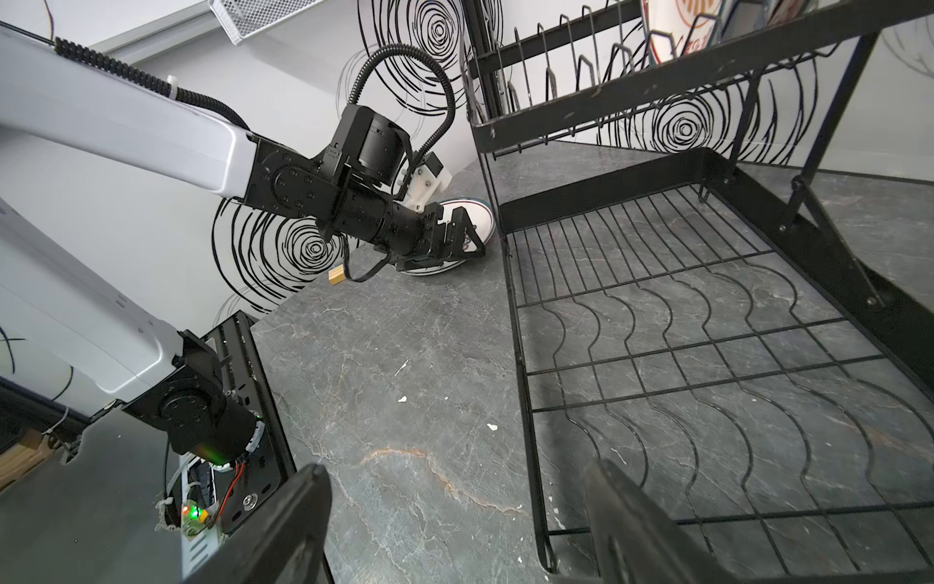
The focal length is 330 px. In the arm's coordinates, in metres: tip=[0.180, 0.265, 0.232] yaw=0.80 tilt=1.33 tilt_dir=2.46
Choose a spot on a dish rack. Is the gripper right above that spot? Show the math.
Dish rack: pixel (725, 363)
Where the gripper would land: below the image
Error right in the image ≈ 0.176 m
Error up in the image ≈ 0.130 m
Image right, in the arm's axes = (cos(yaw), sin(yaw)) = (cos(0.80), sin(0.80)) = (0.697, 0.717)
Image up, in the arm's axes = (-sin(yaw), cos(yaw)) = (-0.717, 0.697)
Move = error right * image right + error up * image up = 0.176 * (0.697, 0.717) + 0.130 * (-0.717, 0.697) = (0.029, 0.217) m
Target = tip + move = (0.180, 0.265) + (0.029, 0.217) = (0.209, 0.482) m
Length of the move = sqrt(0.029^2 + 0.217^2) = 0.219 m
Lined up (within 0.02 m)? 0.219 >= 0.02, so no
